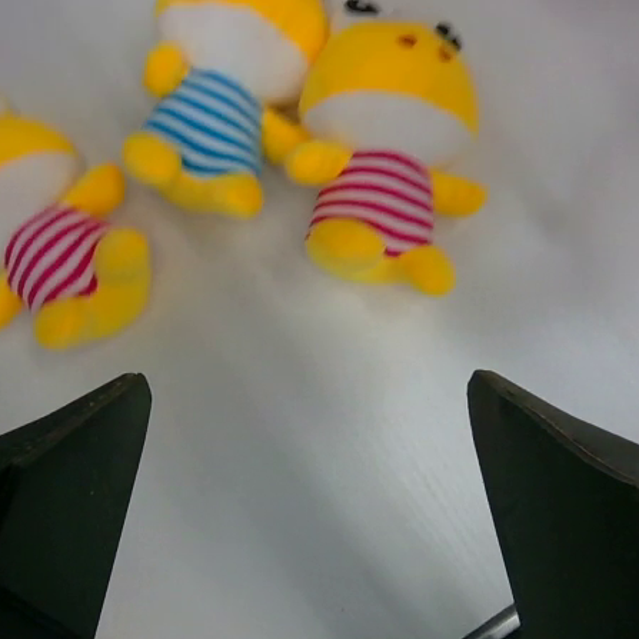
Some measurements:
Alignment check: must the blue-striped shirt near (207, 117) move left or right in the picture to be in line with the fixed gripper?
right
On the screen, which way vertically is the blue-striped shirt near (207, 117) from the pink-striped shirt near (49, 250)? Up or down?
up
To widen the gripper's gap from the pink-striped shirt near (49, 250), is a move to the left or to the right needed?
right
